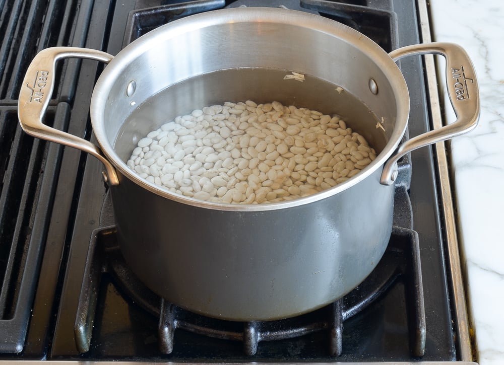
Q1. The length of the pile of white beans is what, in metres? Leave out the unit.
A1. 0.236

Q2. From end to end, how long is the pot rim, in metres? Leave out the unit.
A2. 0.278

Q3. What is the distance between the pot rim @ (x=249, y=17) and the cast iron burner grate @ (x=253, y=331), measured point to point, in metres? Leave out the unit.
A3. 0.296

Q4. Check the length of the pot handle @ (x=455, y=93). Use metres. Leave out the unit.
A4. 0.128

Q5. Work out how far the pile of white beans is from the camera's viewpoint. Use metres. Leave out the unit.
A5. 0.849

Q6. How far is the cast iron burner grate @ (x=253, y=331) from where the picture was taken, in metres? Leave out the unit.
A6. 0.744

